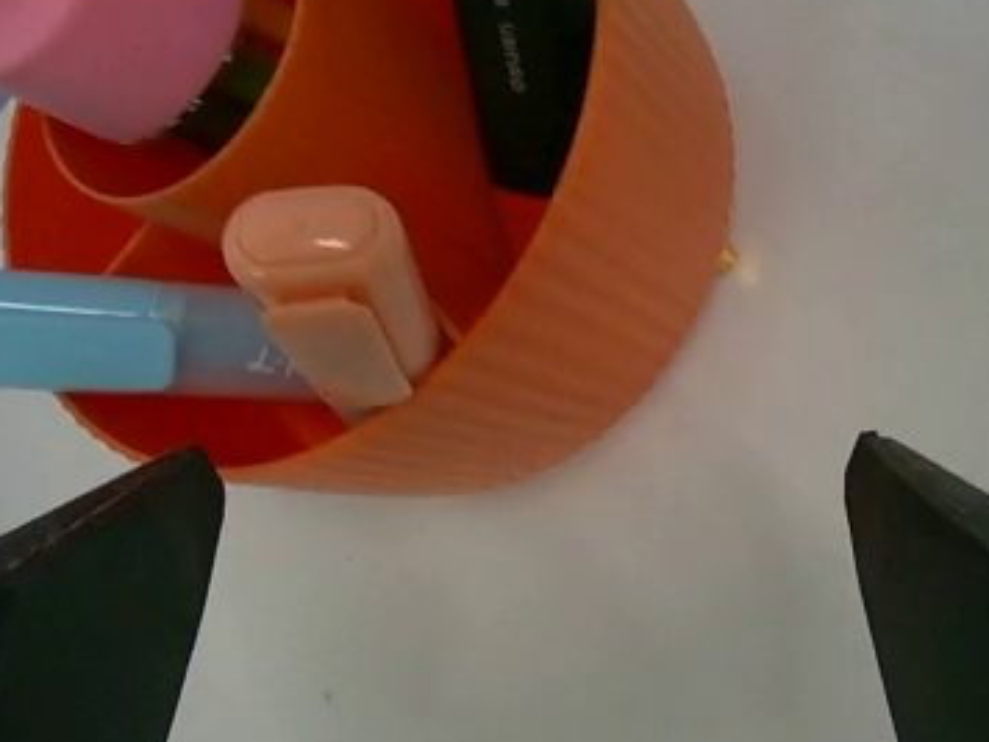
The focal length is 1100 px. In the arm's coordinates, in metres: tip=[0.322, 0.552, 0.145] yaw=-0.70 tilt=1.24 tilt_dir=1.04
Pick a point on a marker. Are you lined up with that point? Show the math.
Marker: pixel (4, 329)
Where the gripper would land, going straight down: (764, 551)
Offset right in the image ~ -0.087 m
Offset up in the image ~ 0.029 m
Image right, in the arm's axes = (cos(yaw), sin(yaw)) = (cos(-0.70), sin(-0.70)) = (0.765, -0.644)
Image up, in the arm's axes = (-sin(yaw), cos(yaw)) = (0.644, 0.765)
Move = offset right * image right + offset up * image up = -0.087 * (0.765, -0.644) + 0.029 * (0.644, 0.765) = (-0.048, 0.078) m
Goal = tip + move = (0.322, 0.552) + (-0.048, 0.078) = (0.274, 0.630) m
Length of the move = sqrt((-0.048)**2 + 0.078**2) = 0.092 m
Lined up (within 0.02 m)? 0.092 >= 0.02, so no
